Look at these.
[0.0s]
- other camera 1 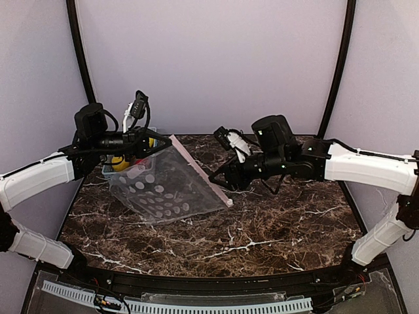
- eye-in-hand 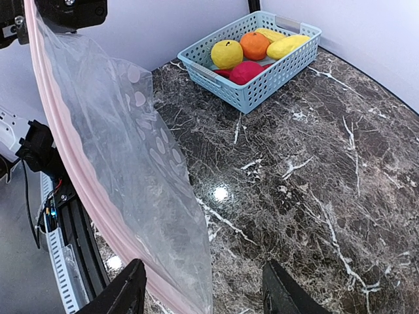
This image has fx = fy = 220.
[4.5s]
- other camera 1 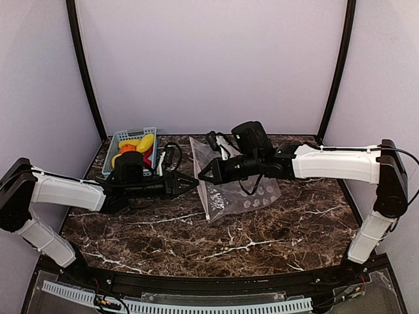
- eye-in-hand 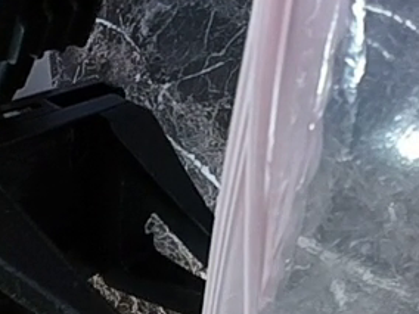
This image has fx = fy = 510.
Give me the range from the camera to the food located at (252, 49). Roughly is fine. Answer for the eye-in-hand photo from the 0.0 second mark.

482 mm

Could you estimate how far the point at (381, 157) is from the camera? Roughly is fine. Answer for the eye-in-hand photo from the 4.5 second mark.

291 mm

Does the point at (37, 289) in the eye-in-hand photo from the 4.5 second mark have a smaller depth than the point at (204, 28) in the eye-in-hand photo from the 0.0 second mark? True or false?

True

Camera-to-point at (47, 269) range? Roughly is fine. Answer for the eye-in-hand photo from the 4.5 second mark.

108 mm

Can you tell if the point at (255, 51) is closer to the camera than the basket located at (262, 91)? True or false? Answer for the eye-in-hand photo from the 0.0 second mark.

False

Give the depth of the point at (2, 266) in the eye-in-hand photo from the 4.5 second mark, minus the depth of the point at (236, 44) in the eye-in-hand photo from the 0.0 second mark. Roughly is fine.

-369 mm

